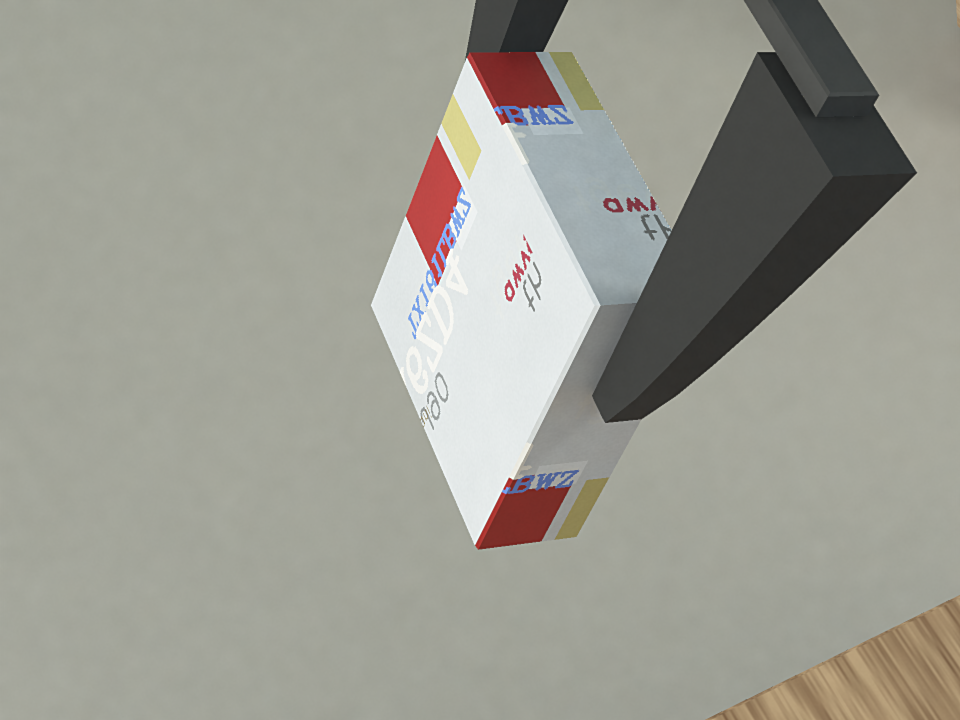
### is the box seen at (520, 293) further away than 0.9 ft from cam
Yes.

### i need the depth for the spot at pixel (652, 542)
4.7 ft.

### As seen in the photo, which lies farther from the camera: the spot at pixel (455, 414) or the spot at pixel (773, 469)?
The spot at pixel (773, 469).

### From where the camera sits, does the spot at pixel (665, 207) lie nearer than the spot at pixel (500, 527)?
No.

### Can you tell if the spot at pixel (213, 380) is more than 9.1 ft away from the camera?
No.

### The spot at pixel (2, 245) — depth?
5.7 ft.

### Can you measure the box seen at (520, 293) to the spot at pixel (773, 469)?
3.3 ft.

